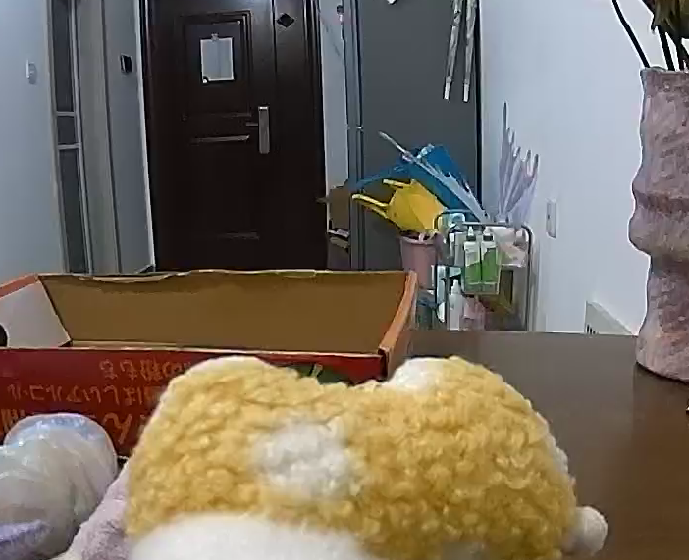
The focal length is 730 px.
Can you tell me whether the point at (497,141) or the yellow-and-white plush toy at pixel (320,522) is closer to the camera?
yellow-and-white plush toy at pixel (320,522)
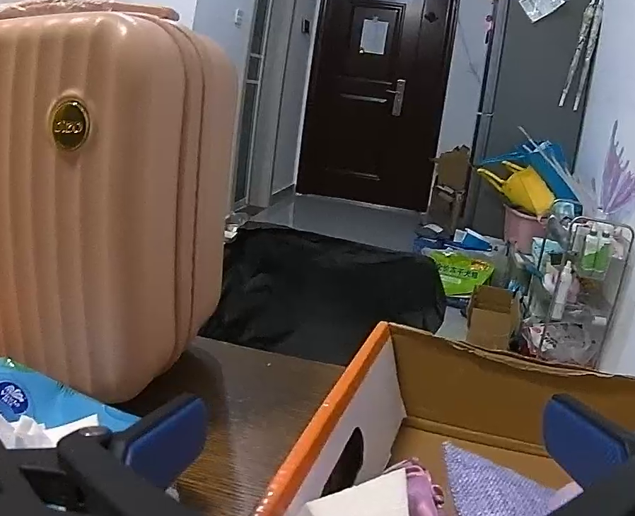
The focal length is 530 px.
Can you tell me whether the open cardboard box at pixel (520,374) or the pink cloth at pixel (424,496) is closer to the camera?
pink cloth
